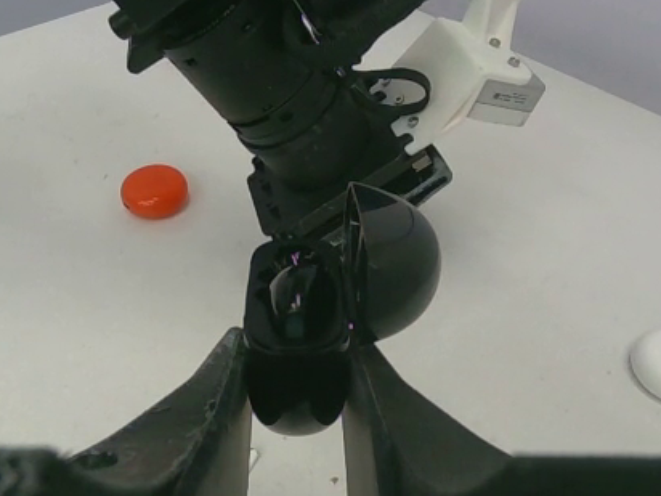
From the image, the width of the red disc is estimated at 4.8 centimetres.
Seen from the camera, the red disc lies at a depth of 45.4 centimetres.
